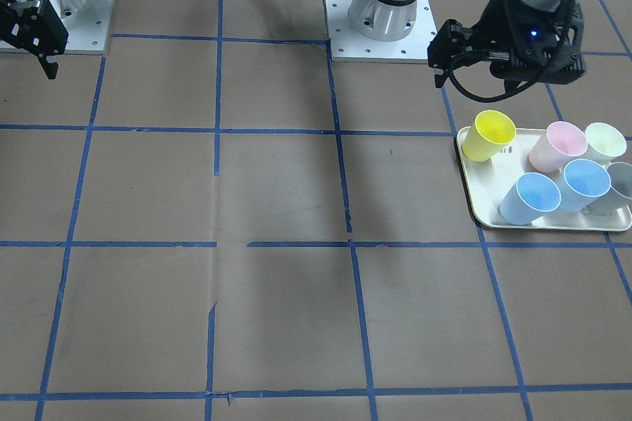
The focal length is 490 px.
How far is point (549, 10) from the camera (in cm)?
47.7
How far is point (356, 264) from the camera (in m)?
0.845
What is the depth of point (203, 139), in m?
0.955
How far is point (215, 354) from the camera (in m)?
0.763
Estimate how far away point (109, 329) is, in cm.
77.2
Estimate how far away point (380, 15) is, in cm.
106.0
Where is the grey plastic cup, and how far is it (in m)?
(627, 183), 0.895 m
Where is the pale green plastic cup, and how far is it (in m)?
(604, 142), 0.938 m
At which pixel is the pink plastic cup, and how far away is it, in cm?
(563, 141), 93.7 cm
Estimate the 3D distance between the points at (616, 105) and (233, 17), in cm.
85.1
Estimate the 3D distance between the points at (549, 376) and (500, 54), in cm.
56.8
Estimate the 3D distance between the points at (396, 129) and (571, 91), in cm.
41.4
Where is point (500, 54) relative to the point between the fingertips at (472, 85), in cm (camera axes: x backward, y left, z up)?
17.1, 4.9, 0.0
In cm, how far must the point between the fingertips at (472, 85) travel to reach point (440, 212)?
32.2
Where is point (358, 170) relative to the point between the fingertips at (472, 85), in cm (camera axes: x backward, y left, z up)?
-29.3, 8.9, -11.1
